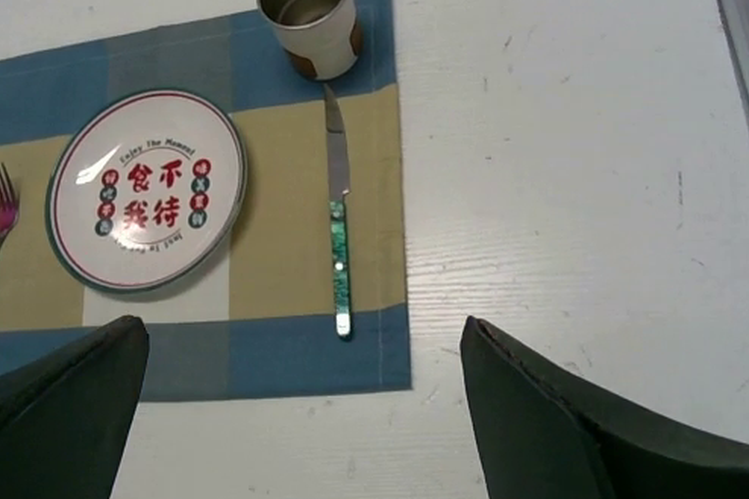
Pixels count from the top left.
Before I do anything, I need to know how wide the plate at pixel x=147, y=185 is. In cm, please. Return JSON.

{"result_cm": 19.9}

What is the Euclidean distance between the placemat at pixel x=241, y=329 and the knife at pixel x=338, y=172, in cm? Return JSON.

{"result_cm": 15.7}

